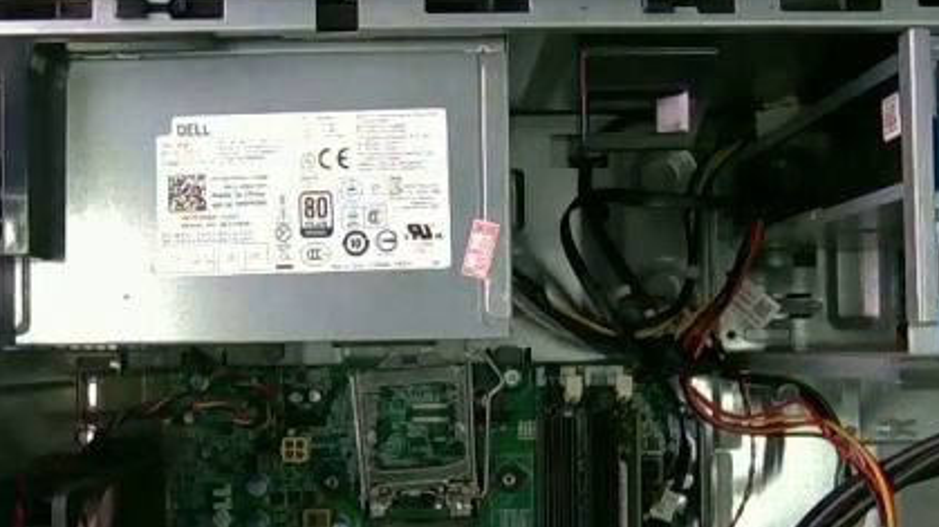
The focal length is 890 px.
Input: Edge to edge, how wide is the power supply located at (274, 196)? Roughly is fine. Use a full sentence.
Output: Width-wise, the power supply located at (274, 196) comes in at 8 cm.
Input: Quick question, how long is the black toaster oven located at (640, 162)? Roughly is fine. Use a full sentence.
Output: I don't see any black toaster oven in this image.
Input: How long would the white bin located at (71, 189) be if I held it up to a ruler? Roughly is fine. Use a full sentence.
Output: There isn't a white bin in this view.
